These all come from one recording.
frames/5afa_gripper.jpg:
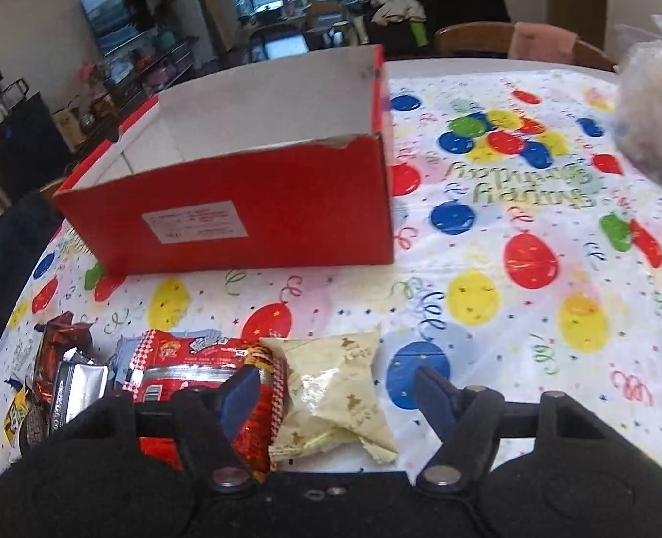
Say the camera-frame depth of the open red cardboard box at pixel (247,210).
approx. 0.233 m
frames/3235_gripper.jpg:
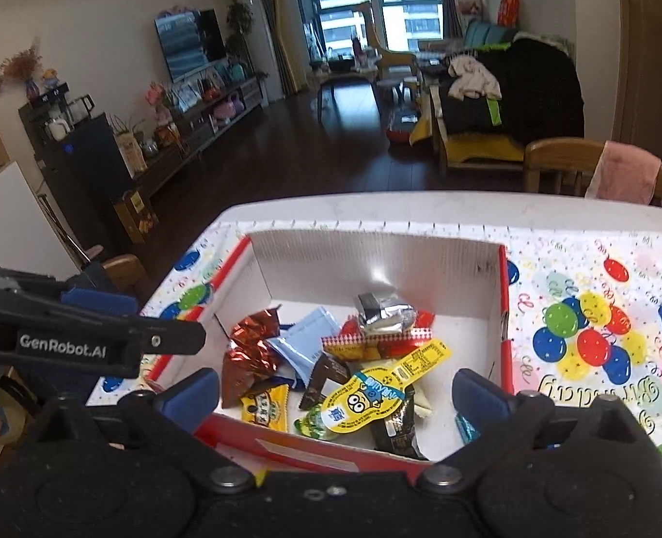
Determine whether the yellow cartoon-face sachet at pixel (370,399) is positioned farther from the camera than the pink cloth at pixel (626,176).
no
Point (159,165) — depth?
approx. 2.498 m
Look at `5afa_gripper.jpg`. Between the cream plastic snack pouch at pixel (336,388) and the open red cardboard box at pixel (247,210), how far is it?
approx. 0.131 m
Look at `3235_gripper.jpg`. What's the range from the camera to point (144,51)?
approx. 2.500 m
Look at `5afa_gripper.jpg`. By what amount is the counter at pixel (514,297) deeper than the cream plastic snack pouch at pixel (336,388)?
approx. 0.059 m
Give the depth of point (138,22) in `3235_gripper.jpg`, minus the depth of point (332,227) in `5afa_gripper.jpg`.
2.099 m
